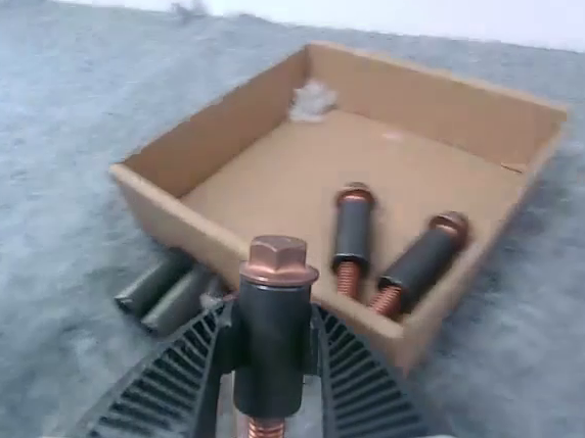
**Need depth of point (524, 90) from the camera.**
30.8 centimeters

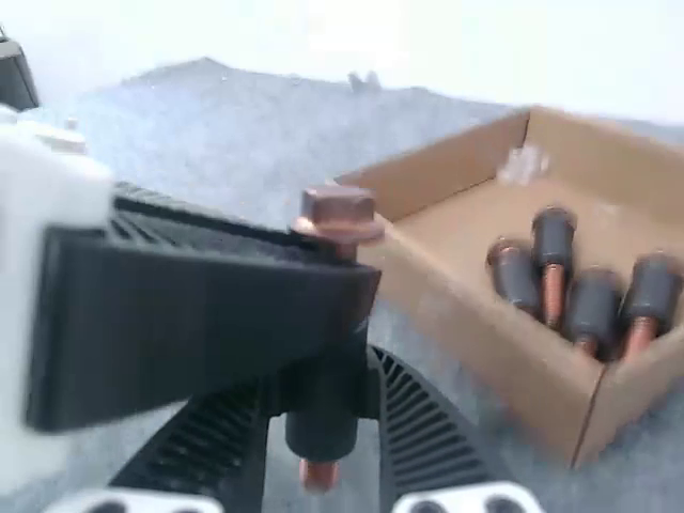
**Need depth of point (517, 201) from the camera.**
28.5 centimeters

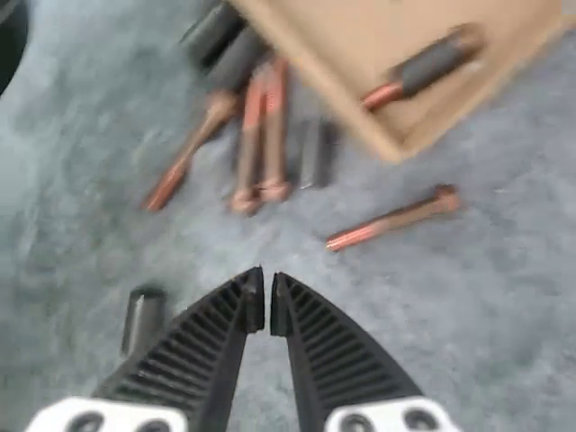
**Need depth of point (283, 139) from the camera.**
22.3 centimeters

